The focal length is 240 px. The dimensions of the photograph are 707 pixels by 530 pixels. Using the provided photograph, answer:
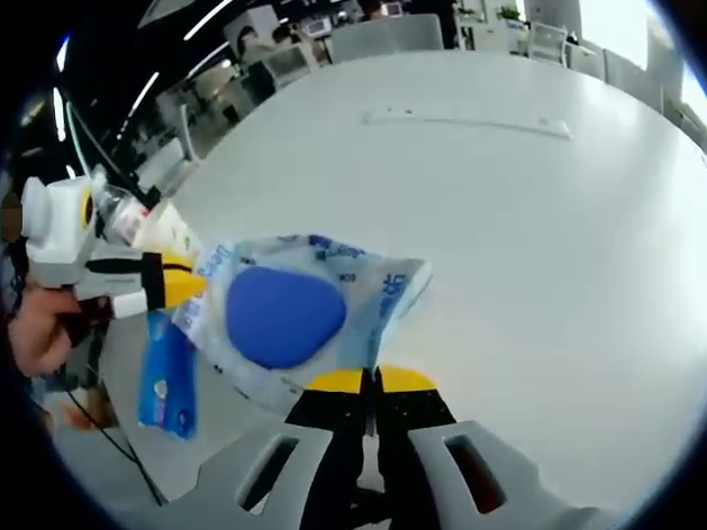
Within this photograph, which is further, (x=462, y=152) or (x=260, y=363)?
(x=462, y=152)

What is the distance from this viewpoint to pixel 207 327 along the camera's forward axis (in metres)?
0.178

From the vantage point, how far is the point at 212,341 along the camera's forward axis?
0.561ft

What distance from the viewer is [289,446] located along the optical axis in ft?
0.181

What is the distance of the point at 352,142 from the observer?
0.891 feet

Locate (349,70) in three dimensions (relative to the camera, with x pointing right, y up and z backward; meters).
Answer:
(-0.021, 0.585, -0.537)

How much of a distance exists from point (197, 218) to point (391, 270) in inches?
12.79

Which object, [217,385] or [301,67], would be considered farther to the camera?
[301,67]

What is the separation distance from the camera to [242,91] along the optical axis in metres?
2.747

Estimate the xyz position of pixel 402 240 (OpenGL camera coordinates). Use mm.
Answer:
(37, 18, -175)

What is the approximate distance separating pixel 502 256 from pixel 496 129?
184 millimetres

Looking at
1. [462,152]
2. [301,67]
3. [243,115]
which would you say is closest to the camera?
[462,152]

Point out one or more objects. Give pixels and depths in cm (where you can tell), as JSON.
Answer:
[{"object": "packet", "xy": [291, 317], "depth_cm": 15.9}, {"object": "small blue pack", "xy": [165, 377]}]

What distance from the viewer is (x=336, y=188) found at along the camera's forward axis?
231 millimetres

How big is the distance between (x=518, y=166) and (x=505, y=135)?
0.064 metres

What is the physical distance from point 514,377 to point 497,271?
7.2cm

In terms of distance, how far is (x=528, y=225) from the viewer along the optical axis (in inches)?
5.76

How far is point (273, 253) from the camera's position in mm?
196
